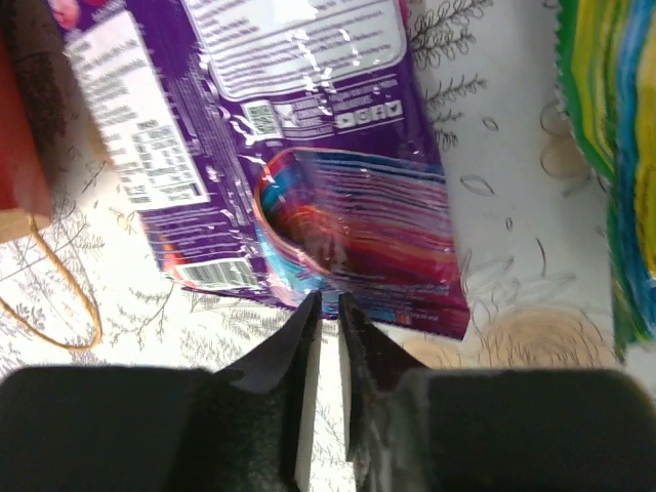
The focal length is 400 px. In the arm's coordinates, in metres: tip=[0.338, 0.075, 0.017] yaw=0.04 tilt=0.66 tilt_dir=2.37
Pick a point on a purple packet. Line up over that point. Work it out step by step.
Purple packet: at (349, 237)
Spot straight below the gripper: (329, 300)
Offset right in the image: about 0.011 m
Offset up in the image: about 0.031 m
Image right, in the arm's axes = (cos(yaw), sin(yaw)) = (cos(0.04), sin(0.04)) = (0.999, 0.040)
Image up, in the arm's axes = (-sin(yaw), cos(yaw)) = (-0.040, 0.999)
Move = offset right * image right + offset up * image up = 0.011 * (0.999, 0.040) + 0.031 * (-0.040, 0.999) = (0.010, 0.031) m
Target = tip + move = (0.338, 0.075) + (0.010, 0.031) = (0.348, 0.106) m
Distance to move = sqrt(0.010^2 + 0.031^2) = 0.033 m
Lined up before moving (within 0.02 m)? 0.033 >= 0.02, so no
